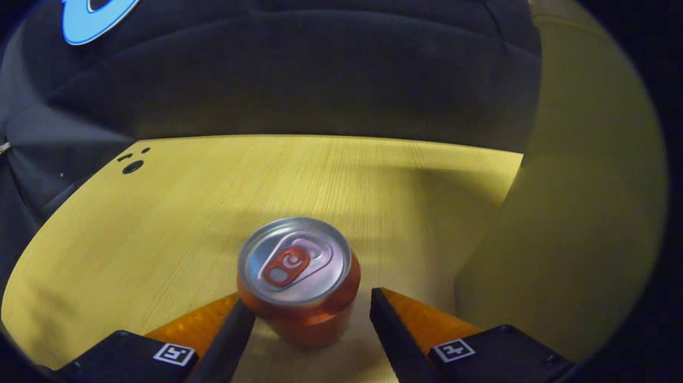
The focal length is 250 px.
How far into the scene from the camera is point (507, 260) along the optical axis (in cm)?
12.6

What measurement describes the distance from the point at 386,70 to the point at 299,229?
0.972 feet

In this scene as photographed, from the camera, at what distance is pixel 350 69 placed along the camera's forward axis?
11.99 inches

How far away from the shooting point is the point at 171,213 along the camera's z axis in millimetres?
272

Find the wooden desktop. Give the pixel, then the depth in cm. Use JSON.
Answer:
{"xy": [188, 215], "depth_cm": 27.1}

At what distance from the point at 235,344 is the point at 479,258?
188mm

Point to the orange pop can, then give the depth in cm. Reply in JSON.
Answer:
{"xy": [299, 281], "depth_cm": 9.6}

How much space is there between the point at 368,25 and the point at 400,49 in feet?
0.186

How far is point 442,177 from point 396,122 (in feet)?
0.432

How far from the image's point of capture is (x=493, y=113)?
1.089 feet

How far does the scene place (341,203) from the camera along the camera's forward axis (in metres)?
0.298

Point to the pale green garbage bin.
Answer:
(579, 200)

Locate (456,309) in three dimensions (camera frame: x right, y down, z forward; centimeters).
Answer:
(11.1, 12.1, 17.8)

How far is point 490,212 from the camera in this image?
0.937 ft

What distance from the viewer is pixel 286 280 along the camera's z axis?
96 millimetres

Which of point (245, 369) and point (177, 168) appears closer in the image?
point (245, 369)

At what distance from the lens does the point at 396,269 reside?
8.71 inches

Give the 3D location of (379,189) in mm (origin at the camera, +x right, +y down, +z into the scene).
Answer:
(51, -3, 322)

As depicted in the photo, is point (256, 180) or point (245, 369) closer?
point (245, 369)

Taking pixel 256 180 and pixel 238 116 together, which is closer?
pixel 256 180
